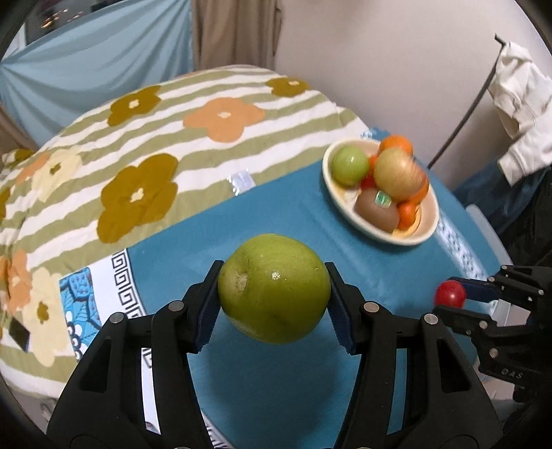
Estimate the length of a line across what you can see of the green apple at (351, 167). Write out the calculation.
Actual size ≈ 5.2 cm
Opposite edges: (336, 152), (363, 179)
Size in the image = √((363 - 336)² + (179 - 152)²) = 38 px
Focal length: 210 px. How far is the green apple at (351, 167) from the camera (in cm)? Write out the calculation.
Depth = focal length × actual size / size in the image = 210 × 5.2 / 38 = 28.7 cm
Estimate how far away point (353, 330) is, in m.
0.064
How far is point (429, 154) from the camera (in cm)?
71.1
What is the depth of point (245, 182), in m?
0.527
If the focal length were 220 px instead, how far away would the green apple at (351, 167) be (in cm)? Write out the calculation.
Depth = focal length × actual size / size in the image = 220 × 5.2 / 38 = 30.1 cm
